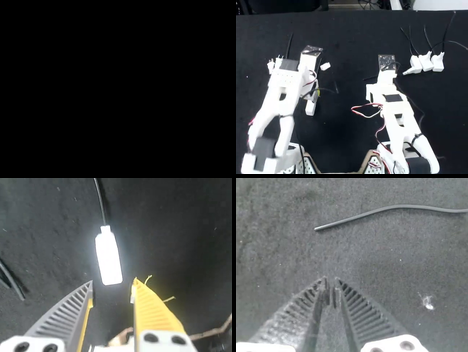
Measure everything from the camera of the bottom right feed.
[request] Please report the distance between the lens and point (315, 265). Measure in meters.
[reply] ~0.158 meters
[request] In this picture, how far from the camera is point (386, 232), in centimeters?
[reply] ~15.5 centimeters
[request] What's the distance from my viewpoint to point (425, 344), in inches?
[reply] ~5.9 inches
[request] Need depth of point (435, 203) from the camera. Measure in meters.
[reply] ~0.155 meters
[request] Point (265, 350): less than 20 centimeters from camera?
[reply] yes
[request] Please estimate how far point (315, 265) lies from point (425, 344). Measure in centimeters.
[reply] ~10.2 centimeters
